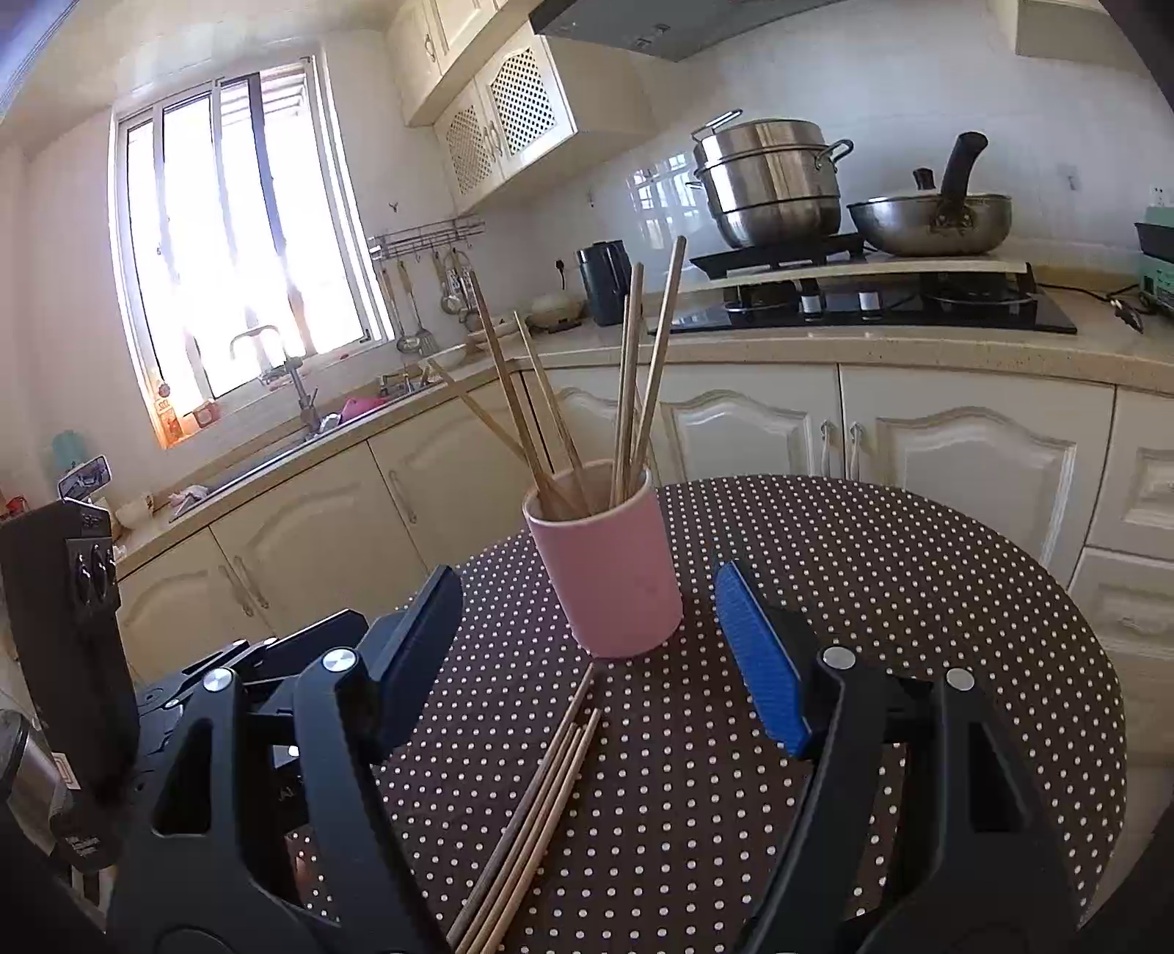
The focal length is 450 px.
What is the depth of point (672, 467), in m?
0.90
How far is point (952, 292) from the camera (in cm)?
56.2
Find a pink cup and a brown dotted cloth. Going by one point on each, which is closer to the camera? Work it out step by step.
Pink cup: at (609, 564), depth ≈ 25.0 cm
Brown dotted cloth: at (682, 809), depth ≈ 16.7 cm
Compare the depths: 16.7 < 25.0
Answer: brown dotted cloth
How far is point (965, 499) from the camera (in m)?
0.46
